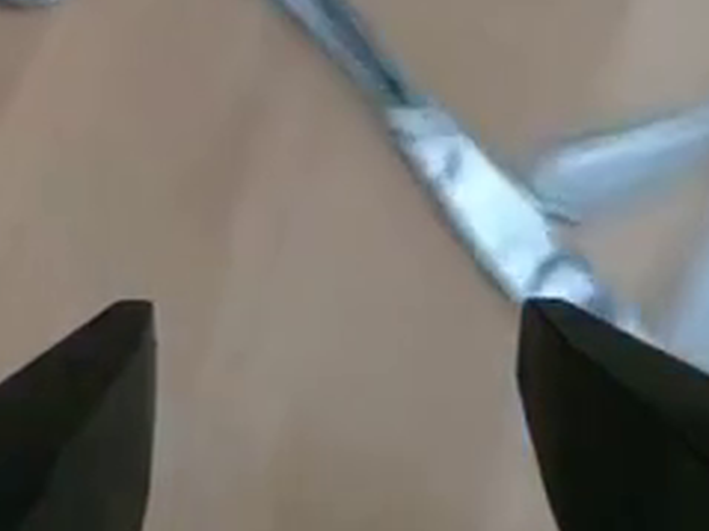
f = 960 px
i need the depth for point (265, 81) Approx. 23.9 cm.
What distance is there between point (576, 206) and point (541, 286)? Approx. 2.3 cm.
How far from the camera would you say point (434, 173) is? Approx. 23.3 cm.
quick q: point (428, 69) under 60 cm from the cam? Yes or no? Yes.
what is distance between point (434, 173) and point (265, 81) Approx. 4.8 cm.
